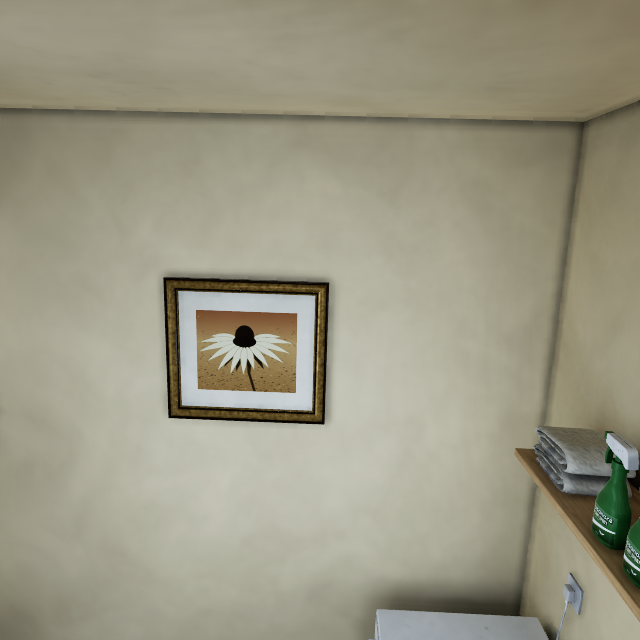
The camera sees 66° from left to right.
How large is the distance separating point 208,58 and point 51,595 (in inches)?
85.04

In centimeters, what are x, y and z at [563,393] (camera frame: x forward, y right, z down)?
(166.6, 83.1, 25.1)

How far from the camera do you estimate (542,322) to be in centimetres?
172.9

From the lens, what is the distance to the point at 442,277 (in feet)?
5.61

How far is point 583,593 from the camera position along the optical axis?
4.895 ft

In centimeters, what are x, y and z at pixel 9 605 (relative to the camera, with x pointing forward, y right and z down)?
(205.2, -130.5, 120.0)

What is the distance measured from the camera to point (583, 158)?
1.59 metres

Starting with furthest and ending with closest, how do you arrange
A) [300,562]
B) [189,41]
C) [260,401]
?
1. [300,562]
2. [260,401]
3. [189,41]

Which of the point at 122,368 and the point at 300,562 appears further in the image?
the point at 300,562

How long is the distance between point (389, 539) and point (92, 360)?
52.53 inches

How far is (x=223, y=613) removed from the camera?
2.02 metres

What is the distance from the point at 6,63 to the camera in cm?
113.9

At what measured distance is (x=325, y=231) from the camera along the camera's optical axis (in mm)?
1690

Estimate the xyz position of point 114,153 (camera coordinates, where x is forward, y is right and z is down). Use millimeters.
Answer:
(1661, -699, -567)

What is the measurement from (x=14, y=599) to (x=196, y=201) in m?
1.83

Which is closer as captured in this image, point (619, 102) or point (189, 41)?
point (189, 41)

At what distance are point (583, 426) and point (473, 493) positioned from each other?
534mm

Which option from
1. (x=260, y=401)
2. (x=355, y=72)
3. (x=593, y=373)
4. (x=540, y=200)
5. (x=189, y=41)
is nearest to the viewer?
(x=189, y=41)

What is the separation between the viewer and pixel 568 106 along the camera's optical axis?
1391mm

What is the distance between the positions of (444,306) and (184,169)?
1018 mm

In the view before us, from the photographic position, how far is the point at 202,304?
5.728 ft

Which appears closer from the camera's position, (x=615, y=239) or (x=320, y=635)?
(x=615, y=239)

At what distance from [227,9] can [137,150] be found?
3.201ft
